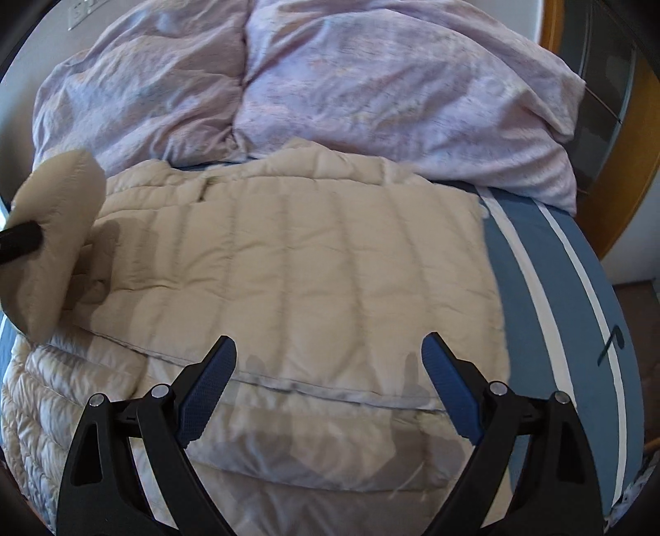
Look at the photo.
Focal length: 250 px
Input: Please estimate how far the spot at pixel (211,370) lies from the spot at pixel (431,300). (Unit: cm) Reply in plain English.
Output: Approximately 12.5 cm.
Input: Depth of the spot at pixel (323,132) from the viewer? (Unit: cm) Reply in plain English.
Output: Looks like 28.4 cm.
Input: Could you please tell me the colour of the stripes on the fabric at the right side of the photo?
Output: White or off-white
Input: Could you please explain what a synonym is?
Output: A synonym is a word that means the same, or nearly the same, as another word.
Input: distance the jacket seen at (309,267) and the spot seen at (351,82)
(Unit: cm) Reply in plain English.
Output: It comes to 22.7 cm.
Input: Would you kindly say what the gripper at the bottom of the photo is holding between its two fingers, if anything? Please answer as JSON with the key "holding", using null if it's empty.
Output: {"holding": null}
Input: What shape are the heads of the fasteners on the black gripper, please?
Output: Round
